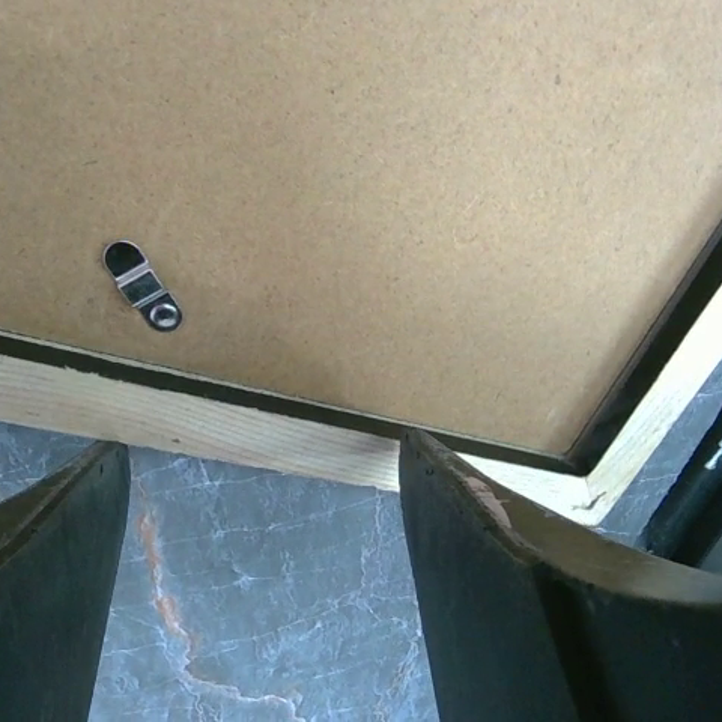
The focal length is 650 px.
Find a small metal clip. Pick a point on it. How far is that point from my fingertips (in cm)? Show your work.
Where the fingertips would meet: at (262, 444), depth ≈ 14.9 cm
Small metal clip: at (143, 285), depth ≈ 13.3 cm
Ahead = object depth − fingertip depth = 13.3 − 14.9 = -1.6 cm
Right of the fingertips ≈ -2.4 cm
Down from the fingertips ≈ -3.5 cm
Distance = √(ahead² + right² + down²) = √((-1.6)² + (-2.4)² + (-3.5)²) = 4.5 cm
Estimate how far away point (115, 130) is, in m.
0.117
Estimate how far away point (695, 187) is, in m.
0.143
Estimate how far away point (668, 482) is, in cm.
20.9
